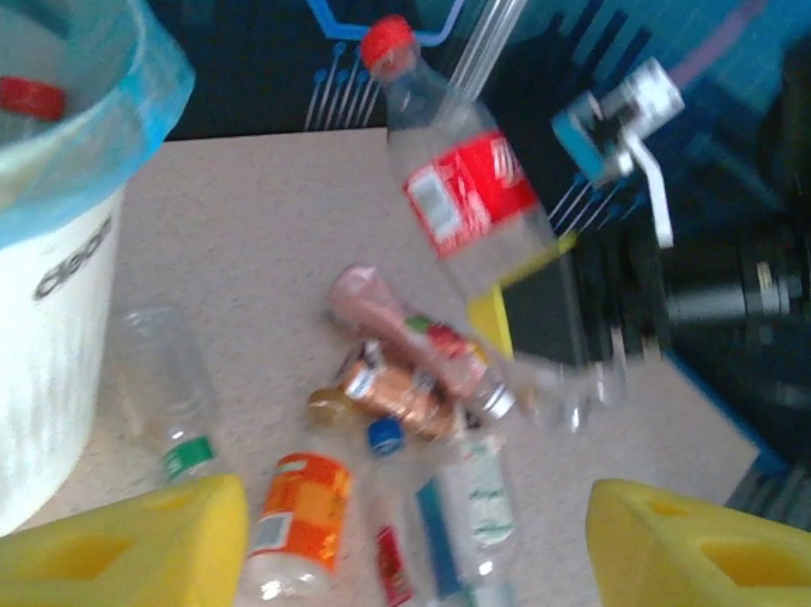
An arrow drawn on the photo from the red Coca-Cola cap located at (21, 96) to the bottle located at (290, 562) points which way horizontally, right or left?
right
If the items were numbered upward starting from the bottom of the picture, which of the bottle located at (290, 562) or the red Coca-Cola cap located at (21, 96) gets the smaller number?
the bottle
Suppose a robot must pull the red Coca-Cola cap located at (21, 96), not push it, so it lines up with the image centre. Which side of the red Coca-Cola cap located at (21, 96) should the gripper hold, right or left?
right
